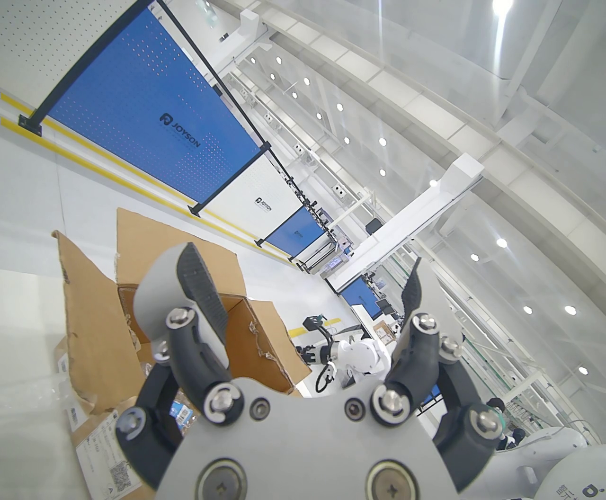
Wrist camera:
camera to the spot at [437, 86] longer than camera to the spot at [500, 45]?
Yes.
what depth is the spot at [309, 59] at
Use a full sentence.
The distance from the camera to the spot at [309, 59] is 9.70 m.
What is the true 3D distance from the spot at [138, 58] to the spot at [417, 113]? Use a full sentence.
distance from the spot at [138, 58] to the spot at [417, 113] is roughly 7.97 m
I'm trying to figure out if the spot at [138, 58] or the spot at [417, 113] is closer to the camera. Which? Use a full sentence.
Between the spot at [138, 58] and the spot at [417, 113], the lens is nearest to the spot at [138, 58].
What's the length of the vector from the spot at [309, 59] to the spot at [414, 47]? Use a full sentence.
The Euclidean distance from the spot at [309, 59] to the spot at [414, 47] measures 5.01 m.
